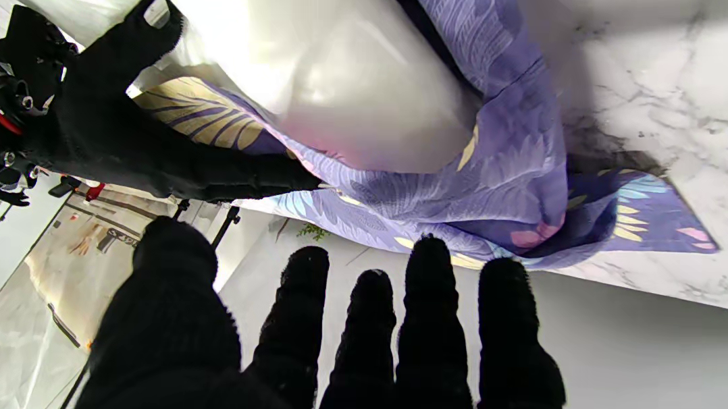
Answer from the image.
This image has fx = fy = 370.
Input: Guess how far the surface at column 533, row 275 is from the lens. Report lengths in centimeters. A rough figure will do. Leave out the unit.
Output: 52
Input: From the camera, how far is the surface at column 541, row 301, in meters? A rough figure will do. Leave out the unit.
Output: 0.49
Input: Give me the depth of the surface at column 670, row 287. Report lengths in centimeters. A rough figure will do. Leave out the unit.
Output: 39
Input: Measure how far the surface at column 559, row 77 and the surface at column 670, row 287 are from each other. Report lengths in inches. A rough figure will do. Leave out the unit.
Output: 12
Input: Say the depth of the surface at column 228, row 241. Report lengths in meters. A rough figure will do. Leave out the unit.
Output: 1.10
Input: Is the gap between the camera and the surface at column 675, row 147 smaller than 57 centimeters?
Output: yep
